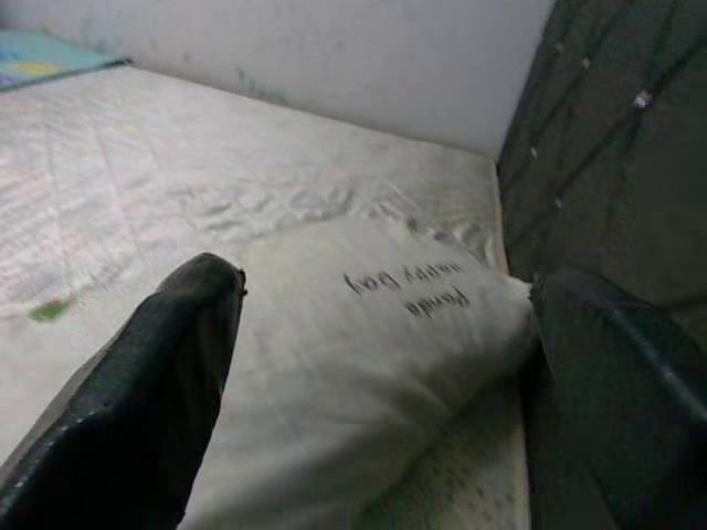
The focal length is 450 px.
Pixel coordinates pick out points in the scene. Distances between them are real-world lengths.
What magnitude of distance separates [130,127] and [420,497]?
38.13 inches

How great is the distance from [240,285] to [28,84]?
53.72 inches

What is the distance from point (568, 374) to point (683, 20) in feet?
1.616

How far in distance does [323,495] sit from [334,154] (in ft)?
2.898

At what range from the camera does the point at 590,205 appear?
0.501 meters

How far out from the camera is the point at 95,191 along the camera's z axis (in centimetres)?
77.1

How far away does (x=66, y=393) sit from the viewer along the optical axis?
0.057m

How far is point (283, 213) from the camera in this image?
814 mm

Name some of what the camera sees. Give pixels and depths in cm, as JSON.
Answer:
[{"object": "pillow", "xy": [365, 343], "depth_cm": 36.8}]

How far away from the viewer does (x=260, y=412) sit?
0.979 ft

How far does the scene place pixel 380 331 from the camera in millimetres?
383

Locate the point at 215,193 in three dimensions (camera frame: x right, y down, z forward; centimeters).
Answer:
(-25.6, -12.1, 83.3)

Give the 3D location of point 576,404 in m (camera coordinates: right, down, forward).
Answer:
(0.041, 0.027, 0.084)

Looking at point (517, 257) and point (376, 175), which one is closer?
point (517, 257)

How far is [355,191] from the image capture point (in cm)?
93.7

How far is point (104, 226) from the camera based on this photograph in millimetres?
691

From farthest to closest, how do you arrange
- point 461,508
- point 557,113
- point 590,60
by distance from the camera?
point 557,113, point 590,60, point 461,508

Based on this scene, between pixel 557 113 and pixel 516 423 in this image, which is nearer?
pixel 516 423
